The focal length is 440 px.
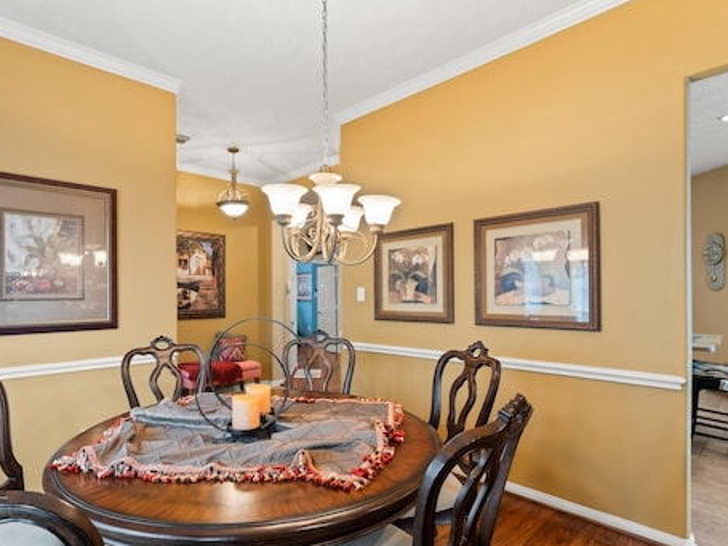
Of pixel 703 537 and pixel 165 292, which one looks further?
pixel 165 292

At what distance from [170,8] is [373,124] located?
1.78m

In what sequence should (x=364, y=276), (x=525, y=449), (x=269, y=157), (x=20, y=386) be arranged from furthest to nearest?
(x=269, y=157) → (x=364, y=276) → (x=525, y=449) → (x=20, y=386)

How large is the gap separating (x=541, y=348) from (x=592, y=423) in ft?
1.56

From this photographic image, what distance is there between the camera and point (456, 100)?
3198mm

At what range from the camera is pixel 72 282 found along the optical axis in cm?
259

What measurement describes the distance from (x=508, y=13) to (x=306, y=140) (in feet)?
7.44

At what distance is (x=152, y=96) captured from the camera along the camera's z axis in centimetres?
309

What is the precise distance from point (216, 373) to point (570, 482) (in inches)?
139

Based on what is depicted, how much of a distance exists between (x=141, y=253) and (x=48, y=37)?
55.8 inches

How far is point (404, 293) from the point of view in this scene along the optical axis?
3461 mm

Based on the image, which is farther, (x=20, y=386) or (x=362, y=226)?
(x=362, y=226)

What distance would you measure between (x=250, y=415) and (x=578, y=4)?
275cm

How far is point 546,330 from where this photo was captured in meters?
2.75

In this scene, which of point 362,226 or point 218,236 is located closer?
point 362,226

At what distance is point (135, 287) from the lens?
9.62ft

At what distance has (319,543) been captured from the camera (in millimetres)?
1054

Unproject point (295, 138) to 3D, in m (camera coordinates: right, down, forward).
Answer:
(-0.71, -1.34, 4.39)

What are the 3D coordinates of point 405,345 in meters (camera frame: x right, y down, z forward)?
(0.30, 0.56, 3.44)

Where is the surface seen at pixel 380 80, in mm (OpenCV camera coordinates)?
(97, -1423, 3363)

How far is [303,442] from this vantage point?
4.64 feet

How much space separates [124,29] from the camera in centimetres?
254

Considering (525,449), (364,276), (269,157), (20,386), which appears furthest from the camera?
(269,157)
